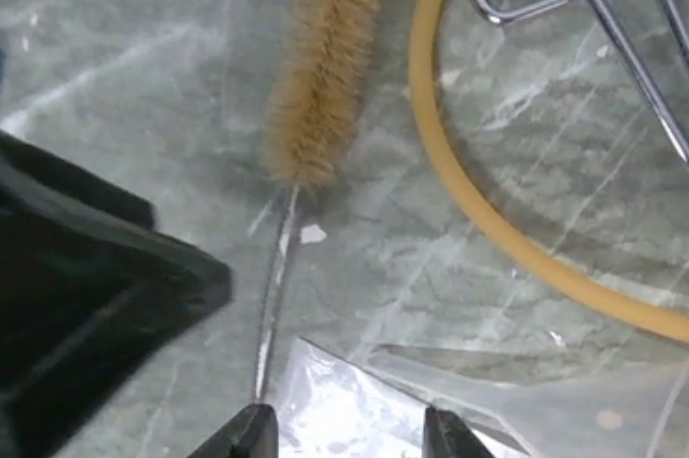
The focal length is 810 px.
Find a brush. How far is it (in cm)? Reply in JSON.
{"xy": [314, 63], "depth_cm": 24.8}
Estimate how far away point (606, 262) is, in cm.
24.2
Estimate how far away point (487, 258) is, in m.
0.25
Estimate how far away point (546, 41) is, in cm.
23.4
